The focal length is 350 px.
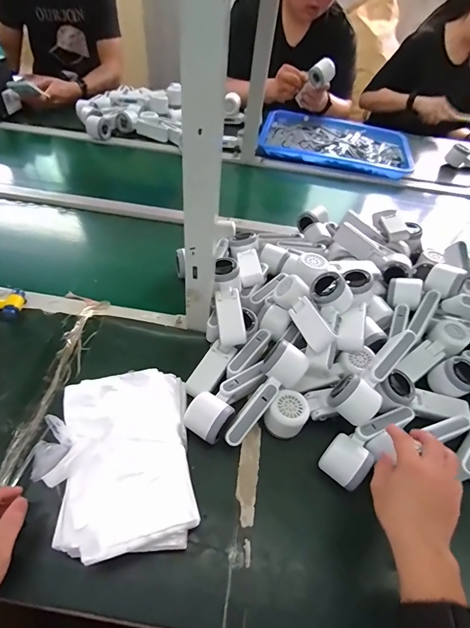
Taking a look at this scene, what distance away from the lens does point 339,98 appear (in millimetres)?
1454

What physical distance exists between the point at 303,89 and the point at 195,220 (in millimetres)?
931

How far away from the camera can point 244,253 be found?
2.351 feet

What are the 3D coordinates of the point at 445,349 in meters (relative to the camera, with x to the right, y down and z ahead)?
(0.357, 0.064, 0.608)

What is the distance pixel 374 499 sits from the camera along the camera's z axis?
1.240 ft

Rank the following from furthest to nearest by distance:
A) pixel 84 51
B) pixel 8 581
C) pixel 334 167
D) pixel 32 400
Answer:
pixel 84 51 → pixel 334 167 → pixel 32 400 → pixel 8 581

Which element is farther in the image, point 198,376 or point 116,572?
point 198,376

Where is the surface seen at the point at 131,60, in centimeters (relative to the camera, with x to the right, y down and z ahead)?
(-39.1, -93.5, 139.1)

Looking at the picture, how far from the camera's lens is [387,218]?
824mm

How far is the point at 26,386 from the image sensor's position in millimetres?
531

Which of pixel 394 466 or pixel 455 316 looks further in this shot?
pixel 455 316

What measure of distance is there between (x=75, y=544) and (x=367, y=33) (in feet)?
8.807

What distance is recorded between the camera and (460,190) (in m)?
1.093

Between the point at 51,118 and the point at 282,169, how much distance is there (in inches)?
30.91

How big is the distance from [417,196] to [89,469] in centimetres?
118.3

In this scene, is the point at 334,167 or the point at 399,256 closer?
the point at 399,256

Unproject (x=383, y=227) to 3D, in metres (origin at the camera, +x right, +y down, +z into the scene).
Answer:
(0.330, -0.187, 0.819)

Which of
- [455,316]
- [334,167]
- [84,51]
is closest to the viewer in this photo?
[455,316]

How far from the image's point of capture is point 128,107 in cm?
115.6

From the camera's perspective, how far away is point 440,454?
1.296ft

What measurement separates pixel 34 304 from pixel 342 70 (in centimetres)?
146.2

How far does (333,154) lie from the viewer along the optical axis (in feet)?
3.699

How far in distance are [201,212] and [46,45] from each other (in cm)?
144.4
